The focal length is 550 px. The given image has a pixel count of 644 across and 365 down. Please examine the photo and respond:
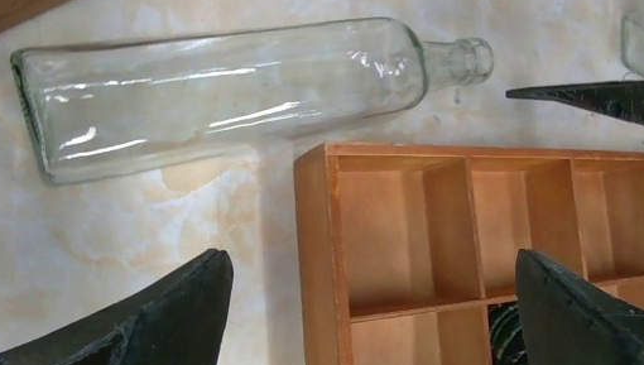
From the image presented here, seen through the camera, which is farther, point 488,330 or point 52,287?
point 488,330

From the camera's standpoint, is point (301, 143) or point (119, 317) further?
point (301, 143)

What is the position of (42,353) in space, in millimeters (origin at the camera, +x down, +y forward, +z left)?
(25, 84, 41)

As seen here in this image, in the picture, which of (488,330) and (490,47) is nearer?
(488,330)

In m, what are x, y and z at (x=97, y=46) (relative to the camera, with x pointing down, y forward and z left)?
(-0.069, 0.288, 0.113)

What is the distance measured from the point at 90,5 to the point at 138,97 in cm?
5.2

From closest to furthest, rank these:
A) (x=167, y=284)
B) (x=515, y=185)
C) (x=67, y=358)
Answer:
1. (x=67, y=358)
2. (x=167, y=284)
3. (x=515, y=185)

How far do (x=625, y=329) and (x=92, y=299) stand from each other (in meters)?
0.24

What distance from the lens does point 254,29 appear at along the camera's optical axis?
323mm

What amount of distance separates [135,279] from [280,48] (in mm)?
152

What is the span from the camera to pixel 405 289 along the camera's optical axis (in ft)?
1.08

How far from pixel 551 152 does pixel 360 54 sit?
0.14 m

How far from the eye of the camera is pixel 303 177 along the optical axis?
0.994ft

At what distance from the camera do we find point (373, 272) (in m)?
0.32

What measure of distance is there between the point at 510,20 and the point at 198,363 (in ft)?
1.21

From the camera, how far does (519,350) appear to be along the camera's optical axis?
0.29 meters

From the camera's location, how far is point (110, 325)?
9.6 centimetres

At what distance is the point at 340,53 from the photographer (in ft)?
1.11

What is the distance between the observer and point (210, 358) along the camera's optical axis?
13.2 cm

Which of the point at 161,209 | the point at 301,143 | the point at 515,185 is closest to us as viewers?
the point at 161,209

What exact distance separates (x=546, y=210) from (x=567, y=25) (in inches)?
6.62

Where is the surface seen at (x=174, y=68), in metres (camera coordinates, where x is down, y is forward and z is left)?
(-0.061, 0.301, 0.078)

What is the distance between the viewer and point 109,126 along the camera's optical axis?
0.928 feet
